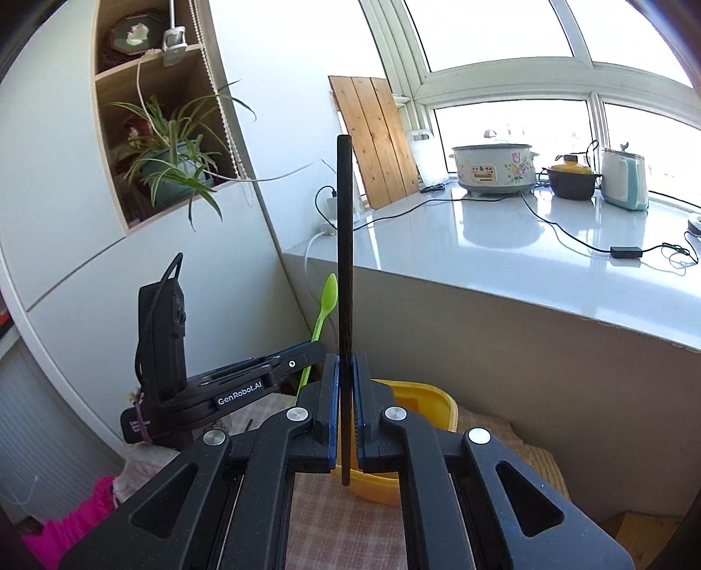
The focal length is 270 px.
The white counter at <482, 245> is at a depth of 0.404m.
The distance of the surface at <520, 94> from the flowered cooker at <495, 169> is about 0.378m.
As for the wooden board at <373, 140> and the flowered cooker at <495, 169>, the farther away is the wooden board.
